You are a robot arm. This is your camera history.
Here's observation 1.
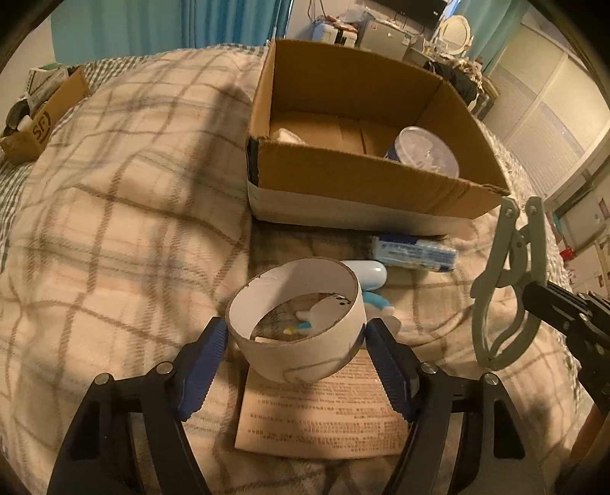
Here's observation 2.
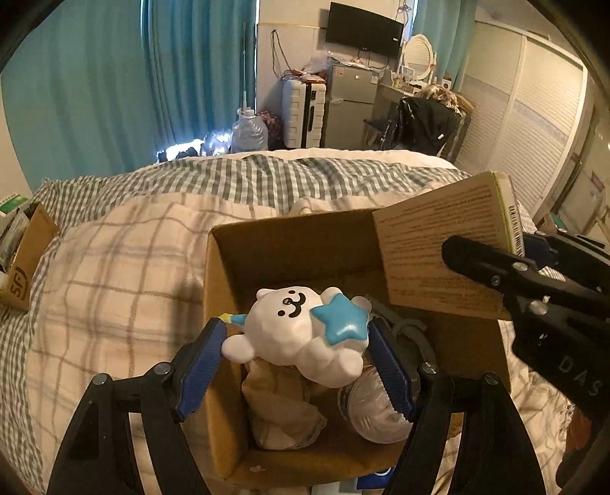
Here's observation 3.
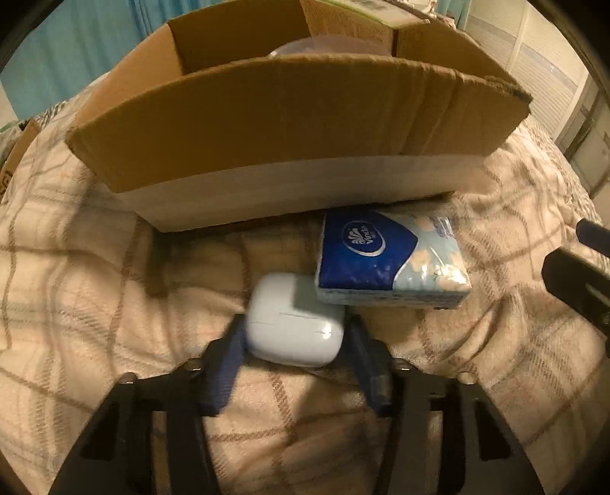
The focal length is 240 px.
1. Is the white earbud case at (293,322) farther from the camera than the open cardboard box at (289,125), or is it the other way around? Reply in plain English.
Probably the white earbud case.
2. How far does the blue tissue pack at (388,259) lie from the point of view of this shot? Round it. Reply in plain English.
The camera is 4 inches from the blue tissue pack at (388,259).
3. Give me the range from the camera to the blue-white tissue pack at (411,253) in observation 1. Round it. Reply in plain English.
Around 7 inches.
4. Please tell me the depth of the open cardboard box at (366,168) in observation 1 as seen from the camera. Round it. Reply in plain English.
Maybe 5 inches.
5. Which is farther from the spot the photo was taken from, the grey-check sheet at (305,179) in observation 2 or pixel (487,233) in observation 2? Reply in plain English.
The farther one is the grey-check sheet at (305,179) in observation 2.
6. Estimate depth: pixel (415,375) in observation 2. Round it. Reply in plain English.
Roughly 3 inches.
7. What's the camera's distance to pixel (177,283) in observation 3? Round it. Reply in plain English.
5 inches.
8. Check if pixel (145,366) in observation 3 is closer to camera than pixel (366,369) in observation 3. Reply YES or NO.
NO
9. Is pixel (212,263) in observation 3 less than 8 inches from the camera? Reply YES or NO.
YES
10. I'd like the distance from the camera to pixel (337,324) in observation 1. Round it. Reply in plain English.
Roughly 4 inches.
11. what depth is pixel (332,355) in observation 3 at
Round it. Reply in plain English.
It's about 4 inches away.
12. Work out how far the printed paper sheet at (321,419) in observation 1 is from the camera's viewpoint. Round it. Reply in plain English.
Roughly 4 inches from the viewpoint.
